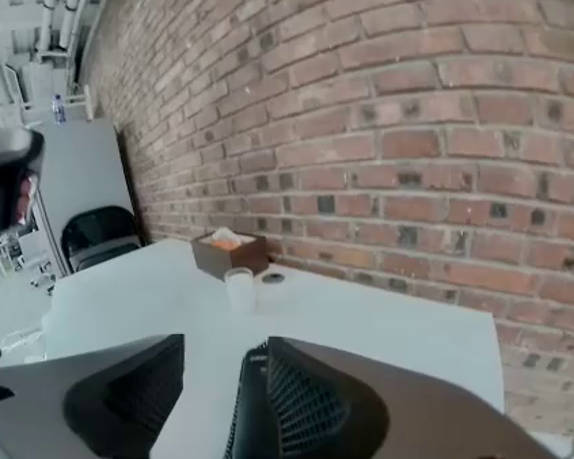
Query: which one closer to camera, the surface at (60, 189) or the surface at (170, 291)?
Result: the surface at (170, 291)
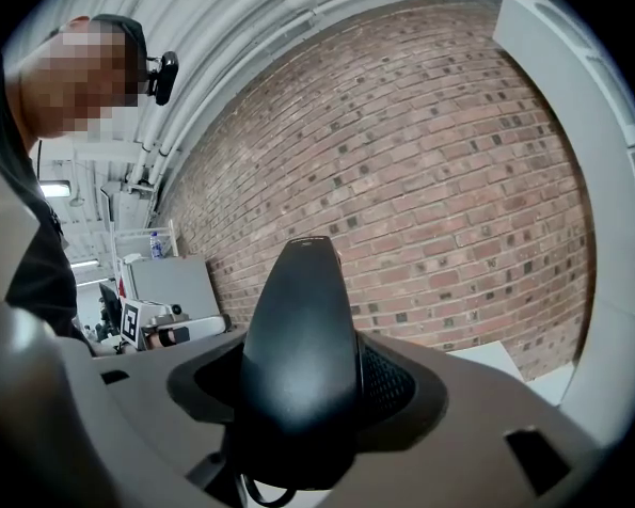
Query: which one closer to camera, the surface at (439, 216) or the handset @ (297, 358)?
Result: the handset @ (297, 358)
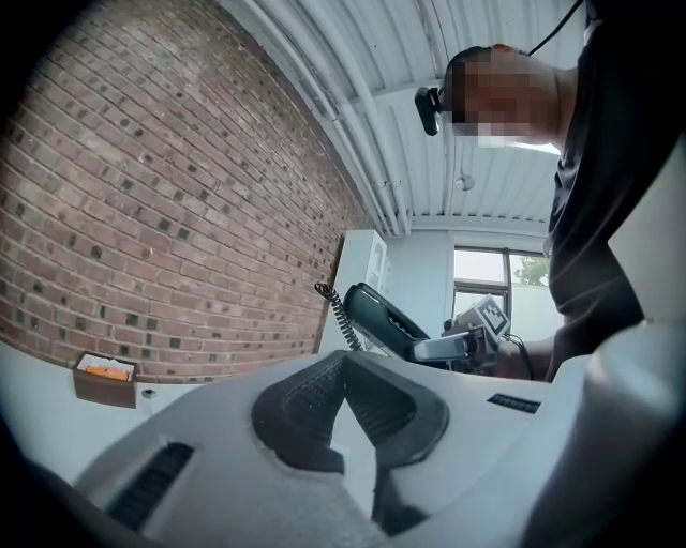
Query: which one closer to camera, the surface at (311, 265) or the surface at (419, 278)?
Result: the surface at (311, 265)
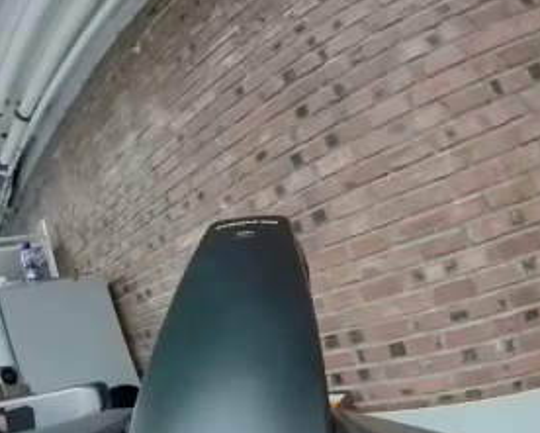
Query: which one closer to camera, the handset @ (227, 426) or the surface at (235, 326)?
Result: the handset @ (227, 426)
